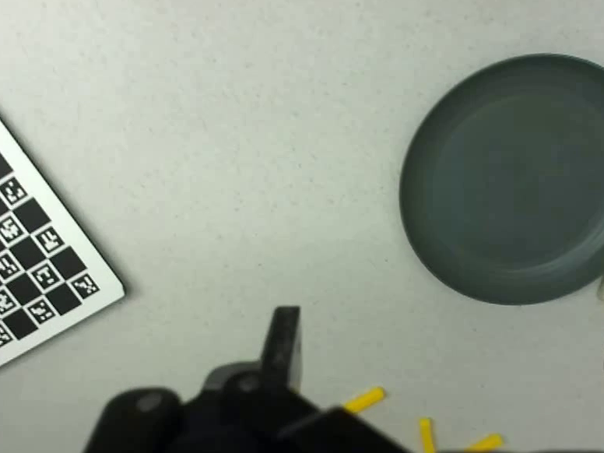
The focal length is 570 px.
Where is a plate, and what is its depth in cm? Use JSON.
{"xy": [531, 171], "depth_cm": 58.7}
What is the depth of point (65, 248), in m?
0.610
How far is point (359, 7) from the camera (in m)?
0.536
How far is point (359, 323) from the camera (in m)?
0.661
